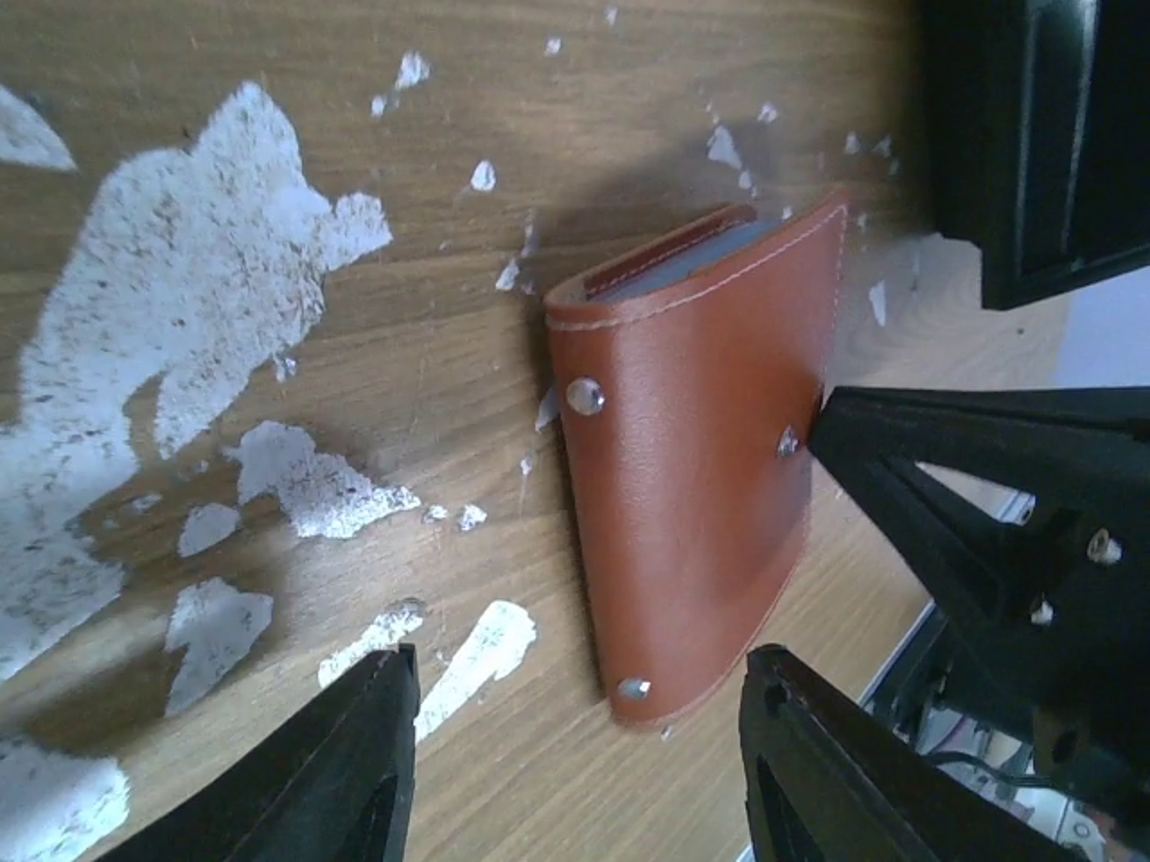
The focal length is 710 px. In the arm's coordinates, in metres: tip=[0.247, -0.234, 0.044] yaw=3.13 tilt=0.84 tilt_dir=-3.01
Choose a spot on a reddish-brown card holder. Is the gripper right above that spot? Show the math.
Reddish-brown card holder: at (689, 381)
Where the gripper would land: (419, 597)
Gap right in the image ≈ 0.046 m
Gap up in the image ≈ 0.032 m
Image right, in the arm's axes = (cos(yaw), sin(yaw)) = (cos(3.13), sin(3.13)) = (-1.000, 0.012)
Image up, in the arm's axes = (-sin(yaw), cos(yaw)) = (-0.012, -1.000)
Move = gap right · image right + gap up · image up = 0.046 · (-1.000, 0.012) + 0.032 · (-0.012, -1.000) = (-0.046, -0.031) m
Goal = tip + move = (0.247, -0.234) + (-0.046, -0.031) = (0.201, -0.265) m
Length of the move = √((-0.046)² + (-0.031)²) = 0.055 m
Lined up (within 0.02 m)? 0.055 ≥ 0.02, so no
